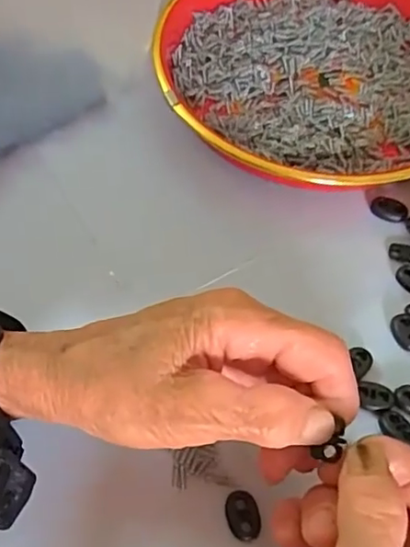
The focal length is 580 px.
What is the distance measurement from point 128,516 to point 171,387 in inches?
3.84

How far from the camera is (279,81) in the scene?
422 mm

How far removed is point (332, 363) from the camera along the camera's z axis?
8.51 inches

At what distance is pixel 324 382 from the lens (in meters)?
0.219

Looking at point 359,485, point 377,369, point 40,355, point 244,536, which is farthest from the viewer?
point 377,369

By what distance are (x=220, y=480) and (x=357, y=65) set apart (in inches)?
12.22

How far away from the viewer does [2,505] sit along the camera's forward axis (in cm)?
22.3

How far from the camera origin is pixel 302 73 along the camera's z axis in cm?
42.5

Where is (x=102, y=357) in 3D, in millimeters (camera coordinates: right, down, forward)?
(-38, 31, 211)

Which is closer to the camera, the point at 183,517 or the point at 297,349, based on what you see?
the point at 297,349

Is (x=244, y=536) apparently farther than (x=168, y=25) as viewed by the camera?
No

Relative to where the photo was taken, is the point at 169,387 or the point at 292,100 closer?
the point at 169,387

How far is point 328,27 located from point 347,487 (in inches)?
14.07

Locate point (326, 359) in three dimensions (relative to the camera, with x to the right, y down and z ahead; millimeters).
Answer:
(44, 32, 216)

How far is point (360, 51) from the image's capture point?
44.1 cm

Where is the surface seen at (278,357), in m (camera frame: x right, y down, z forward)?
(0.027, 0.032, 0.218)

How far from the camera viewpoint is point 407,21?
1.506 ft

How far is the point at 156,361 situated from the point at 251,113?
24.3 centimetres

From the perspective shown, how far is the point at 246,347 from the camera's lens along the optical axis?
214mm

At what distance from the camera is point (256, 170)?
0.358 m

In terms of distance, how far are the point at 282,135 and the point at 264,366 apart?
199 mm

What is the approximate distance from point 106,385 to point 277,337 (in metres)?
0.065

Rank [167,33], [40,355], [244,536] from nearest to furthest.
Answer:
[40,355] < [244,536] < [167,33]
